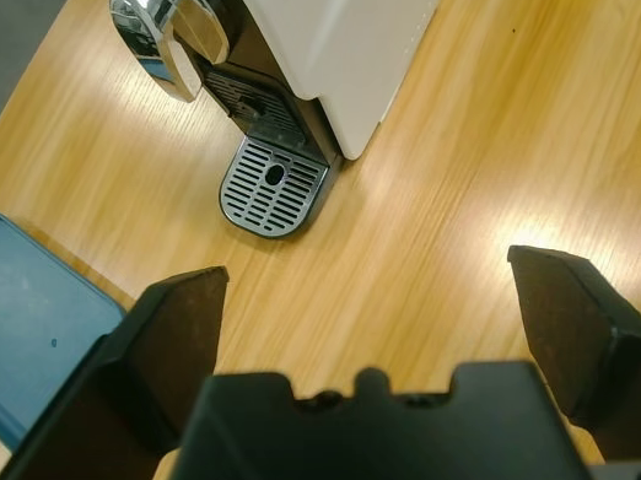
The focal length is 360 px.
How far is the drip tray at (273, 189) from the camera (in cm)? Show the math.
Physical size ≈ 7.6 cm
Edges: (251, 232), (287, 150)
Size in pixels = sqrt((287 - 251)^2 + (232 - 150)^2) = 90 px
Distance from the camera = focal length * physical size / size in pixels = 360 * 7.6 / 90 = 30.4 cm
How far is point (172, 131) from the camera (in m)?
0.360
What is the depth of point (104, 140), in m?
0.371
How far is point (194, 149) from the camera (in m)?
0.353
